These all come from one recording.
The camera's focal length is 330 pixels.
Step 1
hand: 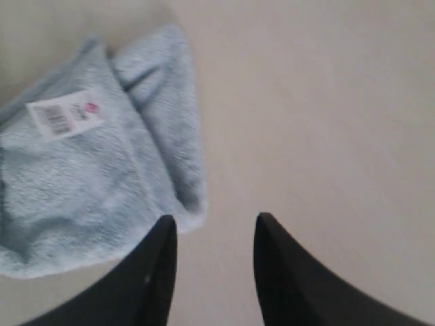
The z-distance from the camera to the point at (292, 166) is 22.7 cm.
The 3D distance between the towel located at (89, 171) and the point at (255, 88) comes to 13.2 cm.
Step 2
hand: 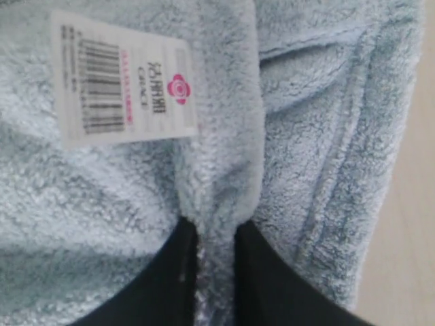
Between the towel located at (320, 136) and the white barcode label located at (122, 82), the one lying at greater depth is the towel.
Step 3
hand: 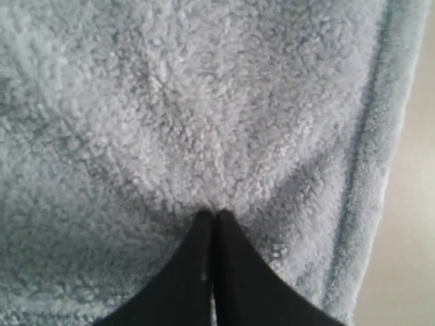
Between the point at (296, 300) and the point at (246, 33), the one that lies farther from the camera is the point at (246, 33).
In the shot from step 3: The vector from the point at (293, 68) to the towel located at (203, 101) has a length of 3.2 cm.
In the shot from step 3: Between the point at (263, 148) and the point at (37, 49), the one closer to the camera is the point at (37, 49).
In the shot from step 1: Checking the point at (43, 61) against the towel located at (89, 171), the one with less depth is the towel located at (89, 171).
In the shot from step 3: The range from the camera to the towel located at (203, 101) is 10.7 cm.
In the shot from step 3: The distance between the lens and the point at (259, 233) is 12.0 cm.
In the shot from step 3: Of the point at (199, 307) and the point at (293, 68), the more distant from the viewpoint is the point at (293, 68).
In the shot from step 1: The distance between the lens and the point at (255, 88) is 24.8 cm.
